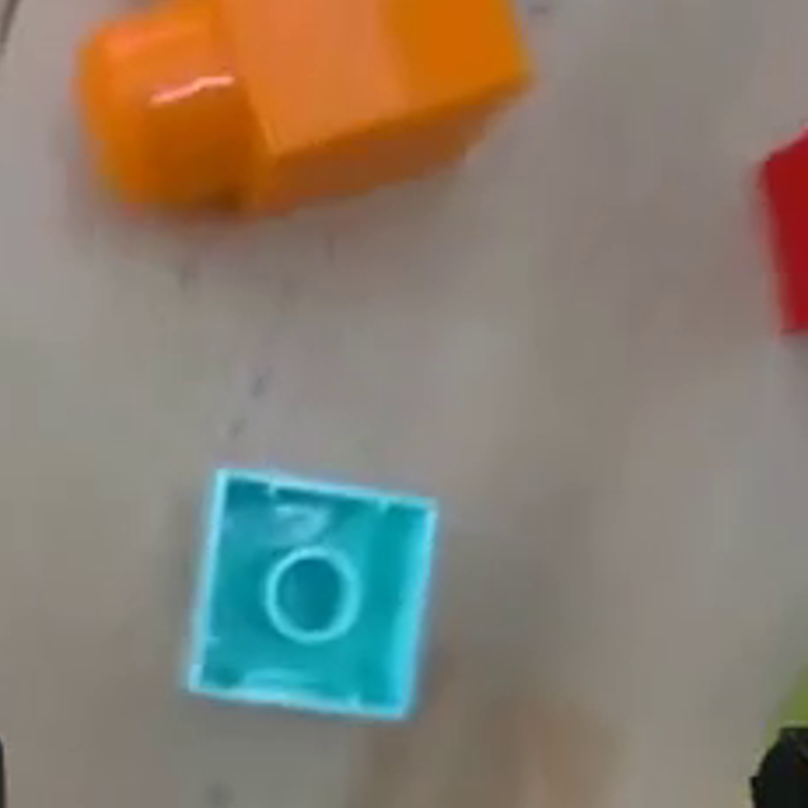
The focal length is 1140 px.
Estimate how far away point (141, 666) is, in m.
0.178
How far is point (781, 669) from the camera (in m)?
0.196
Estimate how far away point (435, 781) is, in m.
0.186
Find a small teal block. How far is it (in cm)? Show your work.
Pixel: (316, 596)
Edge pixels: (295, 709), (327, 484)
Span in pixels = sqrt((327 - 295)**2 + (709 - 484)**2) = 227 px
Physical span ~ 3.2 cm
Depth = focal length * physical span / span in pixels = 1140 * 3.2 / 227 = 16.1 cm
